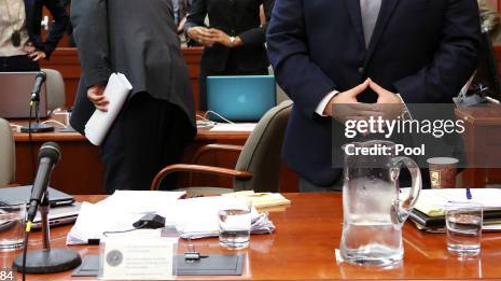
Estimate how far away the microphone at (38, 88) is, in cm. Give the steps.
Edge pixels: (42, 71), (34, 102)
Actual size parallel to the image plane ~ 13.1 cm
Apparent size = sqrt((42 - 34)**2 + (102 - 71)**2) = 32 px
Focal length ~ 840 px
Depth = focal length * actual size / apparent size = 840 * 13.1 / 32 = 343.9 cm
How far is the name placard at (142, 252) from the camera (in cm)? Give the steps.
Edge pixels: (99, 256), (174, 255)
Actual size parallel to the image plane ~ 13.0 cm
Apparent size = sqrt((174 - 99)**2 + (256 - 255)**2) = 75 px
Depth = focal length * actual size / apparent size = 840 * 13.0 / 75 = 145.6 cm
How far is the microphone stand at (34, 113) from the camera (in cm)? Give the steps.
Edge pixels: (34, 93), (34, 132)
Actual size parallel to the image plane ~ 16.6 cm
Apparent size = 132 - 93 = 39 px
Depth = focal length * actual size / apparent size = 840 * 16.6 / 39 = 357.5 cm
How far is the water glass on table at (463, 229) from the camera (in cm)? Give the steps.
Edge pixels: (464, 201), (464, 257)
Actual size parallel to the image plane ~ 10.8 cm
Apparent size = 257 - 201 = 56 px
Depth = focal length * actual size / apparent size = 840 * 10.8 / 56 = 162.0 cm
